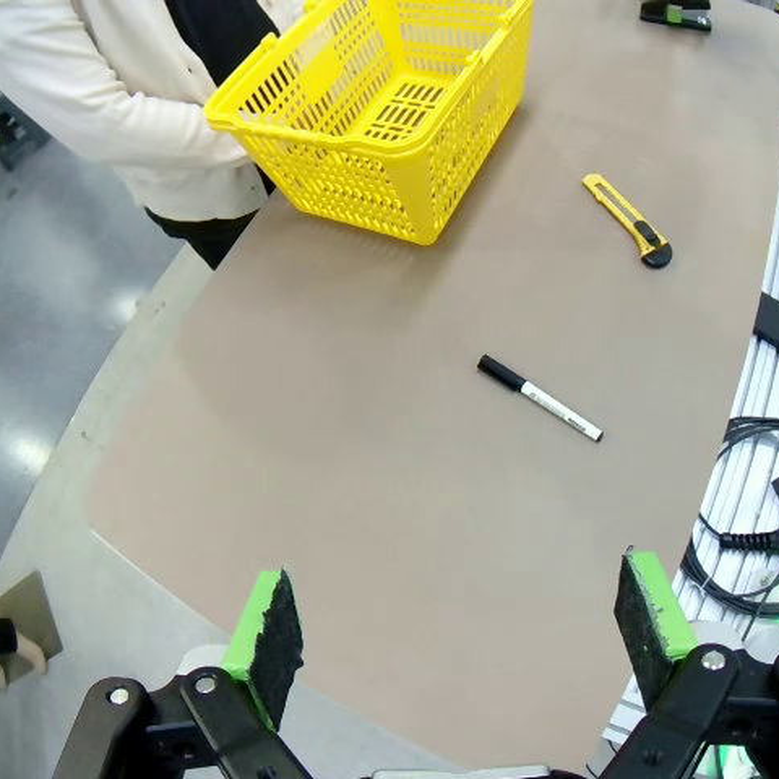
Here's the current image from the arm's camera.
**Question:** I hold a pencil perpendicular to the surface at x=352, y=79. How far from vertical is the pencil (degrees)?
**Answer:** 83°.

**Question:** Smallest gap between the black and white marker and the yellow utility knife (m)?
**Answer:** 0.183 meters.

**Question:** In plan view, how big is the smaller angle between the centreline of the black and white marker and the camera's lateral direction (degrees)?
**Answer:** 40°.

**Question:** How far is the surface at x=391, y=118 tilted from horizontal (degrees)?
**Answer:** 1°.

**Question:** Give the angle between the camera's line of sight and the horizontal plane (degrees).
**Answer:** 63°.

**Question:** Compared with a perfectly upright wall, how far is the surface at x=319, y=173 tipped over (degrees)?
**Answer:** 8°.

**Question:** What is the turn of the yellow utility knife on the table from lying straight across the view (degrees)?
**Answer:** 63°.

